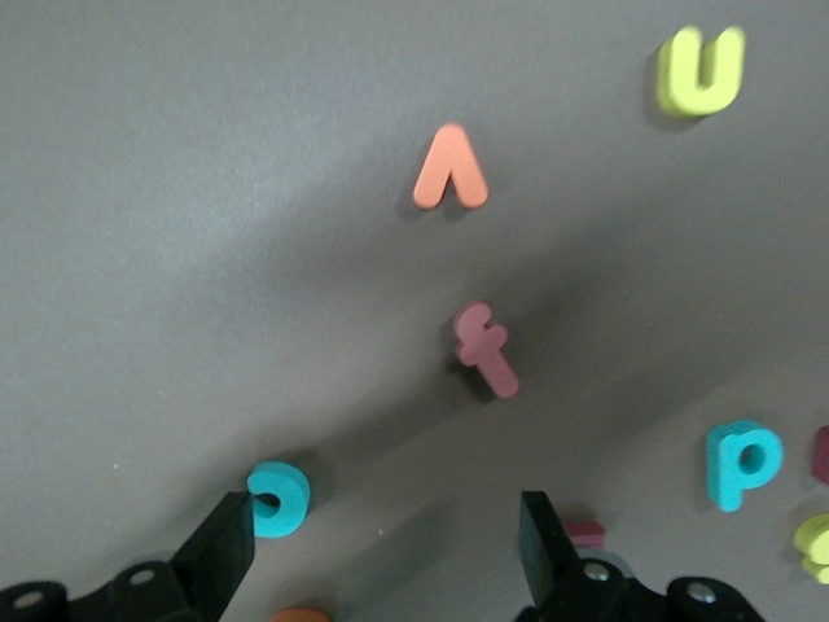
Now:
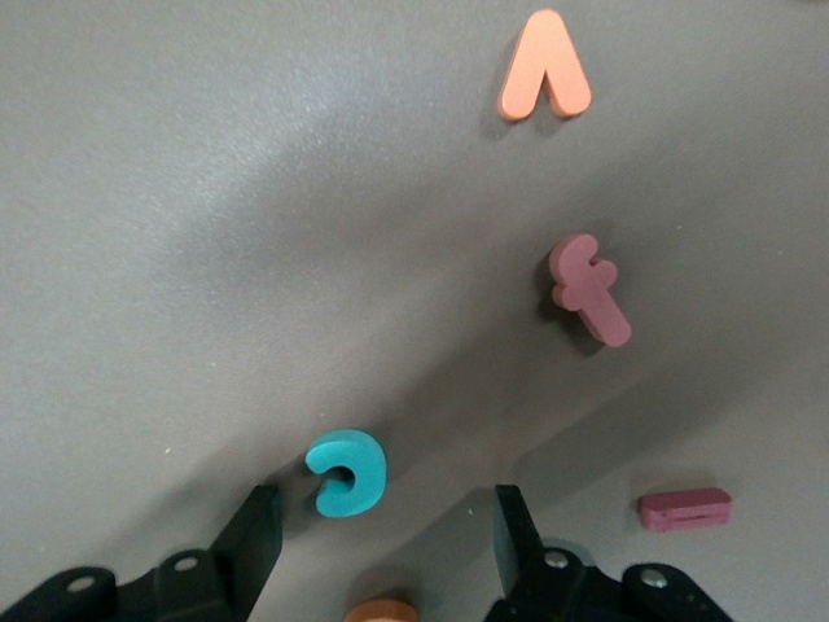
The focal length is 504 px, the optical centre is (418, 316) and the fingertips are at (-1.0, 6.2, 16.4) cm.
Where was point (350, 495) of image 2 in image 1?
[275, 519]
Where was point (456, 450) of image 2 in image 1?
[372, 480]
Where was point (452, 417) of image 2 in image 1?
[369, 452]
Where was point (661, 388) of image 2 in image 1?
[546, 433]
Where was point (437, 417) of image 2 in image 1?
[356, 452]
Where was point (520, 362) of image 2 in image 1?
[427, 406]
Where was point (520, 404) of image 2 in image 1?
[427, 443]
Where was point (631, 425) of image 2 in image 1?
[521, 464]
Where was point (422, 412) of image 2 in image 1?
[344, 447]
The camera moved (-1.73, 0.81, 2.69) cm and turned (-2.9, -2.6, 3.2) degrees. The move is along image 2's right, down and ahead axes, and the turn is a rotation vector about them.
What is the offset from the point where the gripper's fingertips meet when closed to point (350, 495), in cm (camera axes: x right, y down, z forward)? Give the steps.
Same point in image 1: (275, 519)
Lens distortion: small
With the camera's turn undone = (275, 519) rotated by (2.9, 2.6, -3.2) degrees = (312, 495)
Parallax in x = 312 - 350 = -38 px
Pixels from centre = 312 - 418 = -106 px
Depth = (focal length * move right - pixels from centre * move ahead) / parallax = (504 * (-1.73) - (-106) * 2.69) / (-38) = (-871.92 - (-285.14)) / (-38) = -586.78 / (-38) = 15.4 cm
Right of the camera = (x - centre x) * depth / focal length = (350 - 418) * 15.4 / 504 = -2.1 cm
Down from the camera = (y - centre y) * depth / focal length = (495 - 316) * 15.4 / 504 = 5.5 cm
Offset = (right, down, depth) - fingertips = (-2.1, 5.5, 15.4) - (-1.0, 6.2, 16.4) = (-1.1, -0.7, -1.0) cm
Between the fingers? yes
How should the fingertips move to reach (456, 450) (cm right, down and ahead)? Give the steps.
Same point in image 1: (372, 480)
Lens distortion: small
With the camera's turn undone = (372, 480) rotated by (2.9, 2.6, -3.2) degrees = (404, 453)
Parallax in x = 404 - 456 = -52 px
Pixels from centre = 404 - 418 = -14 px
Depth = (focal length * move right - pixels from centre * move ahead) / parallax = (504 * (-1.73) - (-14) * 2.69) / (-52) = (-871.92 - (-37.66)) / (-52) = -834.26 / (-52) = 16.0 cm
Right of the camera = (x - centre x) * depth / focal length = (456 - 418) * 16.0 / 504 = 1.2 cm
Down from the camera = (y - centre y) * depth / focal length = (450 - 316) * 16.0 / 504 = 4.3 cm
Offset = (right, down, depth) - fingertips = (1.2, 4.3, 16.0) - (-1.0, 6.2, 16.4) = (2.2, -1.9, -0.4) cm
Between the fingers? no
